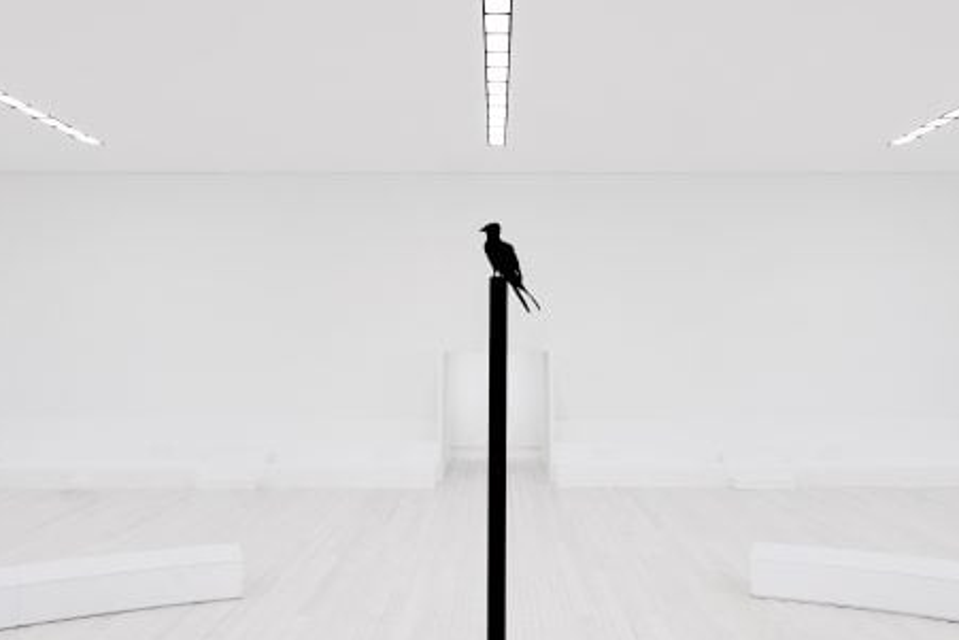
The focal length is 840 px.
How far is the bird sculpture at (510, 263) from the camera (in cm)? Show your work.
Opposite edges: (489, 222), (531, 312)
True span ≈ 16.7 cm
Span in pixels = √((531 - 489)² + (312 - 222)²) = 99 px
Depth = focal length × true span / span in pixels = 840 × 16.7 / 99 = 141.7 cm
